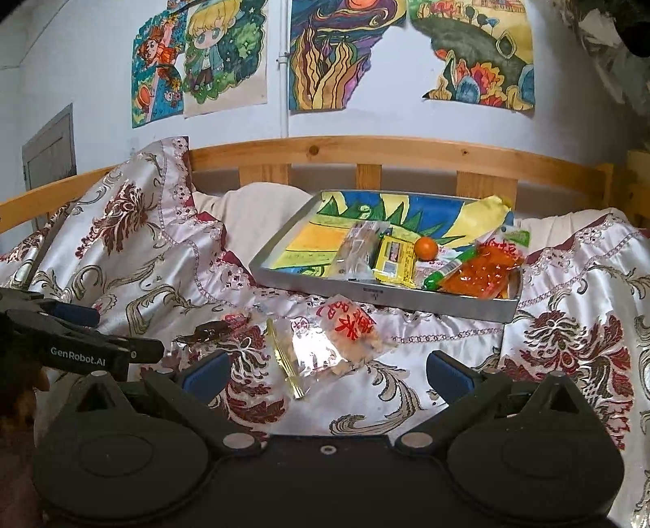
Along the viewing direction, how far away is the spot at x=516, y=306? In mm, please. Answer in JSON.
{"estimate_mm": 278}
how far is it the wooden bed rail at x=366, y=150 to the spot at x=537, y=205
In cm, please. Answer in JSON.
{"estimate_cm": 34.7}
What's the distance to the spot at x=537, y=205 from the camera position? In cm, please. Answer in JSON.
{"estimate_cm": 46.6}
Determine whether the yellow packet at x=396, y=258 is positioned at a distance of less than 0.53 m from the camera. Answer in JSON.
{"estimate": true}
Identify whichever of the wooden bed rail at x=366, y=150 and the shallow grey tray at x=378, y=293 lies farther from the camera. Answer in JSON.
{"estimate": "wooden bed rail"}
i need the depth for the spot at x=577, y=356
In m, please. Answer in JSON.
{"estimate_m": 0.204}
